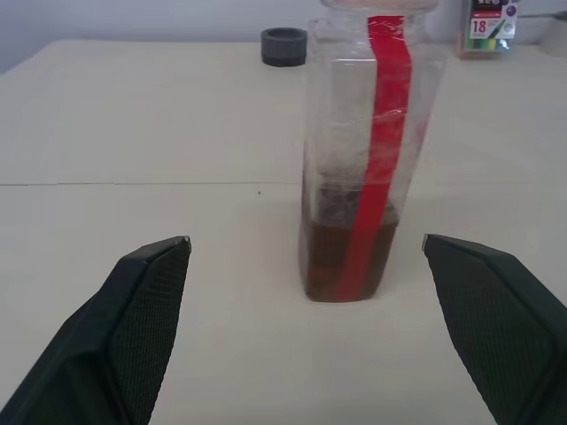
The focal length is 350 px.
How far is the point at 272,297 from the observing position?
0.192 meters

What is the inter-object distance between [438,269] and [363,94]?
65 mm

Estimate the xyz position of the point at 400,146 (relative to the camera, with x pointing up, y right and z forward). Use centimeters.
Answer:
(2.6, 4.4, 13.4)

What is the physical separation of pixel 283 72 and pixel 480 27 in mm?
299

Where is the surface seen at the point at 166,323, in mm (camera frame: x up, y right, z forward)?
(-25, -28, 81)

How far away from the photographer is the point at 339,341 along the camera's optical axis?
0.566 ft

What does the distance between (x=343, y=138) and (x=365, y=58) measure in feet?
0.095

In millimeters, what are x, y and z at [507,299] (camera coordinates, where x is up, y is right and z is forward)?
(-17, 43, 67)

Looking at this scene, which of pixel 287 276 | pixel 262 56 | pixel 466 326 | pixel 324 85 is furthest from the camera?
pixel 262 56

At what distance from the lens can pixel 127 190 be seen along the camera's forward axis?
25.9cm

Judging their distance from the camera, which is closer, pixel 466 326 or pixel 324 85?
pixel 466 326

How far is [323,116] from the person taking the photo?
0.128 metres

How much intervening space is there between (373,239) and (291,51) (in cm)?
37.2

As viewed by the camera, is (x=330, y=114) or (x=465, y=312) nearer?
(x=465, y=312)

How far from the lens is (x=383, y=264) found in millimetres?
176

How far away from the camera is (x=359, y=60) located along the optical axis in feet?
0.379

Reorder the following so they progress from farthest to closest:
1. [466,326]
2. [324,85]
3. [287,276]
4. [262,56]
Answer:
[262,56] > [287,276] > [324,85] > [466,326]

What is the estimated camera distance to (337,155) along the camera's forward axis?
0.449 ft

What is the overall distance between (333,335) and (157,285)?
121 mm

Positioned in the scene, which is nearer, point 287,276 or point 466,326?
point 466,326

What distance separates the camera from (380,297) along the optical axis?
19.3 cm

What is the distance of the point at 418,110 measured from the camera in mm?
127
